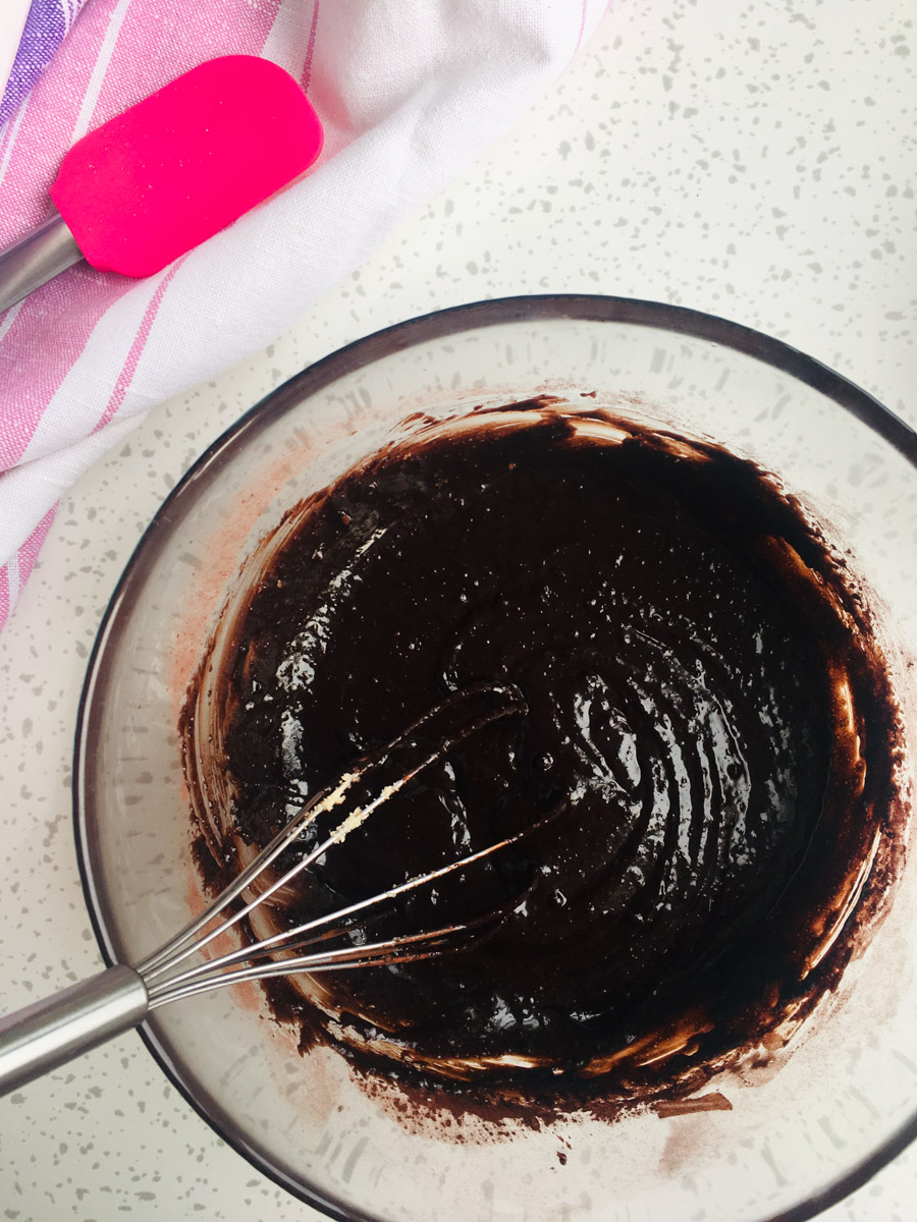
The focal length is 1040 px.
Q1. From the camera, how far is the whisk head near (346,823)? Give it in cm.
A1. Around 29.1cm.

Q2. From the camera, how far is the spatula head near (184,163)? Give it in cm.
A2. Around 28.2cm.

Q3. Would the whisk head near (346,823) make it through a 2cm-wide passage? Reply YES or NO.
A3. NO

Q4. The spatula head near (184,163): how long? Give it in cm.
A4. Estimated 7.3cm.

Q5. Any idea how far the whisk head near (346,823) is from the spatula head near (184,163)? Give it in cm.
A5. Straight line: 18.5cm.

